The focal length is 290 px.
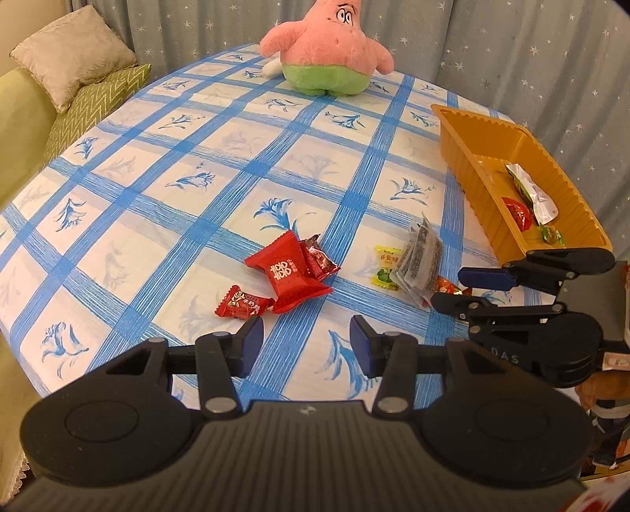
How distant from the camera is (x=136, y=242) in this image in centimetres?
25.8

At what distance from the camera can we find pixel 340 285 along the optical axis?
0.827 ft

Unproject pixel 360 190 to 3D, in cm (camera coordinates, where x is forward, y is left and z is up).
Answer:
(33.0, -6.2, 6.7)

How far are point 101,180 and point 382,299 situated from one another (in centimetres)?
36.4

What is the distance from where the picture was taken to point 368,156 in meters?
0.374

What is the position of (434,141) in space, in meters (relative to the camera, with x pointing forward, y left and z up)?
(0.423, -0.207, 0.176)

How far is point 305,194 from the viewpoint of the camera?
318 mm

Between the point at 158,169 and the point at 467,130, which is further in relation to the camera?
the point at 467,130

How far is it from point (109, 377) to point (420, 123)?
538 mm

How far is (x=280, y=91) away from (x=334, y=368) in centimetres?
46.9

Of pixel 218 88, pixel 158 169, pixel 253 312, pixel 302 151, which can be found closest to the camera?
pixel 253 312

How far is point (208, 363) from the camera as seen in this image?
78mm

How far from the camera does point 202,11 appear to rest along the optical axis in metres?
0.687

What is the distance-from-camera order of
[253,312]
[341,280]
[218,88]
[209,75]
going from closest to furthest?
[253,312], [341,280], [218,88], [209,75]

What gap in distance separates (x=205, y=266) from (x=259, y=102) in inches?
12.63

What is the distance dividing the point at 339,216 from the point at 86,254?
0.892ft

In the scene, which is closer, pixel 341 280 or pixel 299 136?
pixel 341 280

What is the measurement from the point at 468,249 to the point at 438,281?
80mm

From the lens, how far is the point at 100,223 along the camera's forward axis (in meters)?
0.268

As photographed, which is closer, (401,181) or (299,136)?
(401,181)

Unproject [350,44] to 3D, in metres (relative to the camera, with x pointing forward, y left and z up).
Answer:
(0.382, -0.069, 0.326)

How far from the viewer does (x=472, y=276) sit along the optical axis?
0.219 meters

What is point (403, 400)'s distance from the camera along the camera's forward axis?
0.060 m
